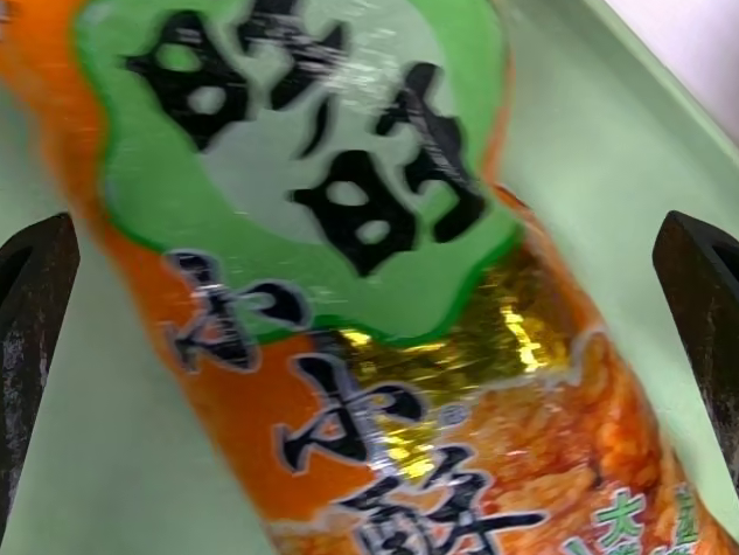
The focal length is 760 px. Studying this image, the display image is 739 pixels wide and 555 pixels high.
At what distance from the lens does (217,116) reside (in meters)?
0.110

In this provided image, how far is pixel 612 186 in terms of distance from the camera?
0.601 feet

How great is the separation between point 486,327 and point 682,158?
8.9cm

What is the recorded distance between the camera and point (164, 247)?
0.118 metres

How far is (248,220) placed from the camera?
0.378 feet

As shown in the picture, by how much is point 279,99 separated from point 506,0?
0.079 m

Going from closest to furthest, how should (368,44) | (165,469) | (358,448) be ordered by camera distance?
(368,44) → (358,448) → (165,469)

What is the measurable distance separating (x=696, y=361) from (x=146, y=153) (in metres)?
0.086

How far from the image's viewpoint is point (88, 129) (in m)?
0.112

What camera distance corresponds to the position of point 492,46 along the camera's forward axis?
120 millimetres

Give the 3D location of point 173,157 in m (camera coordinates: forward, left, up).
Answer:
(0.112, 0.030, 0.018)

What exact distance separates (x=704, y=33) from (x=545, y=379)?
103mm

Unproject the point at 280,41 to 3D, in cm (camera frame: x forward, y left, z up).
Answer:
(10.7, 1.3, 3.4)

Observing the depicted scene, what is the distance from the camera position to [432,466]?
13.4cm

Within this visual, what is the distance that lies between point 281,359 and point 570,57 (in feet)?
0.323

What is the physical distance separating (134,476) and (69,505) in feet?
0.054

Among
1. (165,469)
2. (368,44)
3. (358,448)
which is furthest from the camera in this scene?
(165,469)

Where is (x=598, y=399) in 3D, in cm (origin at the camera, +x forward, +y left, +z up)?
(13.7, -4.0, -2.1)

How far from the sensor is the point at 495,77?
12.1 cm

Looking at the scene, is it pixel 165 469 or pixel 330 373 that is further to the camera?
pixel 165 469

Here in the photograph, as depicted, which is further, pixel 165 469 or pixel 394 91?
pixel 165 469

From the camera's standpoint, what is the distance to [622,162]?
182 mm
